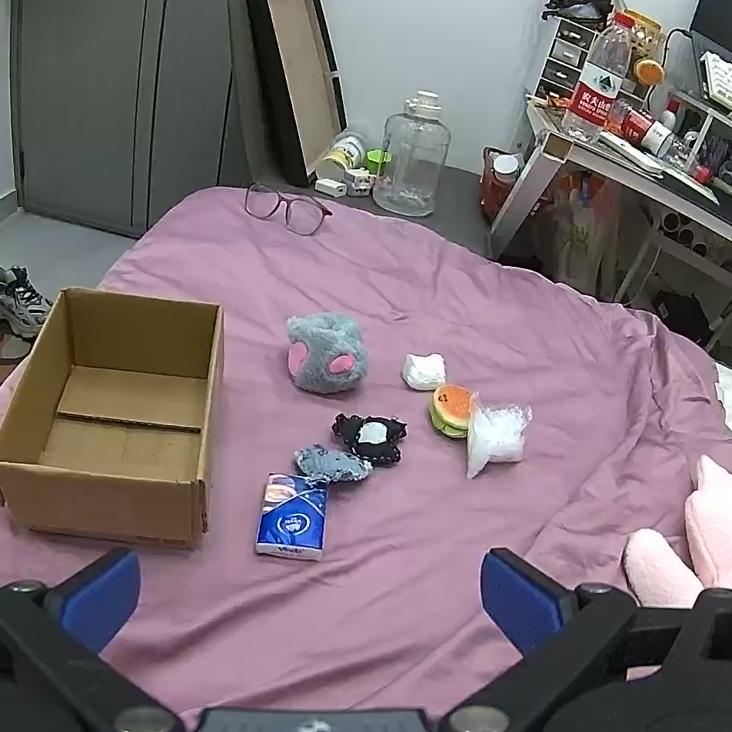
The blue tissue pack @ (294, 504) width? Maybe 0.05 m.
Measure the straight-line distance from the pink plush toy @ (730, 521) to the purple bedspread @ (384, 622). Roughly 0.38 m.
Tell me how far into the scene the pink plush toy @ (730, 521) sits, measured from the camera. 0.46 m or so.
